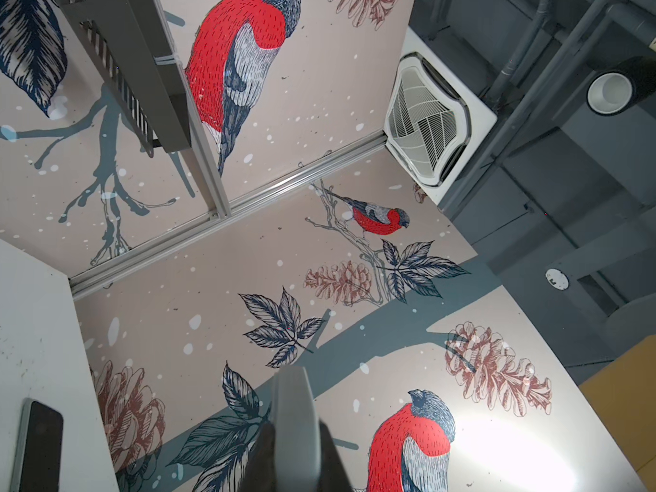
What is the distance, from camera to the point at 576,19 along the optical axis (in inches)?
66.87

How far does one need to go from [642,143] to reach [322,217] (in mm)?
1727

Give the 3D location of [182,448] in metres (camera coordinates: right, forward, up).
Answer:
(-0.316, 0.659, -0.408)

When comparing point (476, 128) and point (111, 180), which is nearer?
point (111, 180)

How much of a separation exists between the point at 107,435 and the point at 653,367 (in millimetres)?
1932

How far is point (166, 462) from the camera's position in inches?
25.53

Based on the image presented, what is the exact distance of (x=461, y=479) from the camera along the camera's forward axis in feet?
2.249

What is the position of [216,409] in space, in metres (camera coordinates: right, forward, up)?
(-0.250, 0.690, -0.341)

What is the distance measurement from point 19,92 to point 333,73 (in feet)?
1.890

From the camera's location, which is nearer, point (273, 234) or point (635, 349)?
point (273, 234)

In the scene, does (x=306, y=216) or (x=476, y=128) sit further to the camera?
(x=476, y=128)

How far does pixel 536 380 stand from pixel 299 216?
0.655m

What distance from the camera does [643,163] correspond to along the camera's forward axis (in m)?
1.739

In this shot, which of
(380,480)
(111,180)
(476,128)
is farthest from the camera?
(476,128)

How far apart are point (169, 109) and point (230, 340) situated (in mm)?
519

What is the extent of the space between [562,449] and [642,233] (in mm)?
1575

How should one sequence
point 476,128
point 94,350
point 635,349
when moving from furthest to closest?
1. point 476,128
2. point 635,349
3. point 94,350

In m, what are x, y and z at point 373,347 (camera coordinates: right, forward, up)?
(0.099, 0.764, -0.221)

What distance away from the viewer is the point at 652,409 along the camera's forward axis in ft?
3.805

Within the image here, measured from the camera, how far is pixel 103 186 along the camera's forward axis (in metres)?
0.615

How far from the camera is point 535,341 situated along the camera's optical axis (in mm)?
793

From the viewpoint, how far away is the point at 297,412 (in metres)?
0.080

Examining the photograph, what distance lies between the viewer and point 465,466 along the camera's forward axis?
0.694 m
